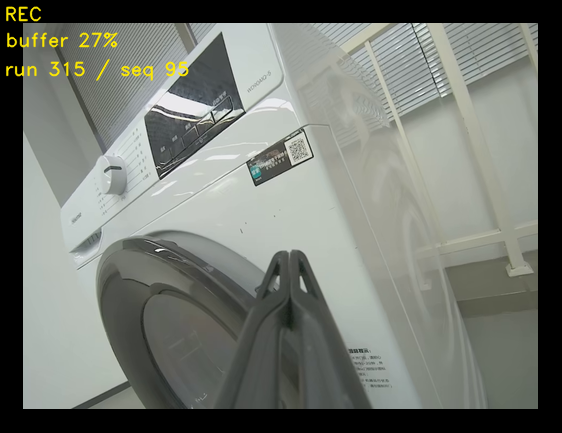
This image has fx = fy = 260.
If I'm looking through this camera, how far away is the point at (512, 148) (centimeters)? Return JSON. {"estimate_cm": 84.1}
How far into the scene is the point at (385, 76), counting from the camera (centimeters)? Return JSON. {"estimate_cm": 94.2}
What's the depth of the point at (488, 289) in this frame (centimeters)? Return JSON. {"estimate_cm": 88.3}
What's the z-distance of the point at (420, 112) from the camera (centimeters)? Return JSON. {"estimate_cm": 92.1}
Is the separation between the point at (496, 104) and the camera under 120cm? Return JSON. {"estimate": true}
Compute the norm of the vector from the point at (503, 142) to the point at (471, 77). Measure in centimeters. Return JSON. {"estimate_cm": 23.9}
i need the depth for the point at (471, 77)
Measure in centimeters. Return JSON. {"estimate_cm": 82.9}
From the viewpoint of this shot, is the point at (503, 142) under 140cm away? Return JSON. {"estimate": true}
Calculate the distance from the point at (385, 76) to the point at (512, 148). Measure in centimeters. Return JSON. {"estimate_cm": 48.0}
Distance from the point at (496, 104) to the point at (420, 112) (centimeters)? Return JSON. {"estimate_cm": 22.4}
